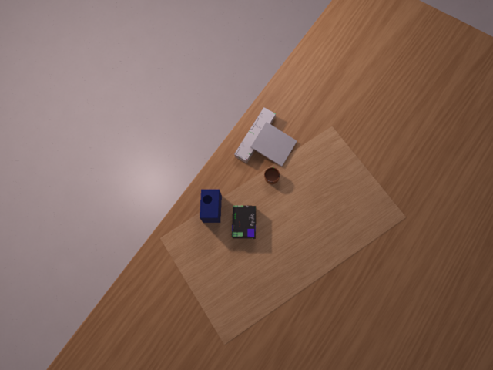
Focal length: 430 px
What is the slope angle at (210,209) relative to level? About 0 degrees.
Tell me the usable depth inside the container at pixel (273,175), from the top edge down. About 0.015 metres.
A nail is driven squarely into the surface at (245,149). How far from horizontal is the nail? About 90 degrees.
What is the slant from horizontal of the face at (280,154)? About 13 degrees.
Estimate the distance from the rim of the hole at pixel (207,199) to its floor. About 0.010 metres.
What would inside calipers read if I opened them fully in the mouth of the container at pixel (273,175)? About 0.032 metres.
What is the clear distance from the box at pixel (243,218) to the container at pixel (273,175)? About 0.063 metres.
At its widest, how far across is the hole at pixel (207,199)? About 0.020 metres.
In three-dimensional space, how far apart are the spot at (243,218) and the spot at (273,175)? About 0.124 metres.
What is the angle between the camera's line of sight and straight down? About 18 degrees.
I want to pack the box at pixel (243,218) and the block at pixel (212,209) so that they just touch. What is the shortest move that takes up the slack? About 0.028 metres.
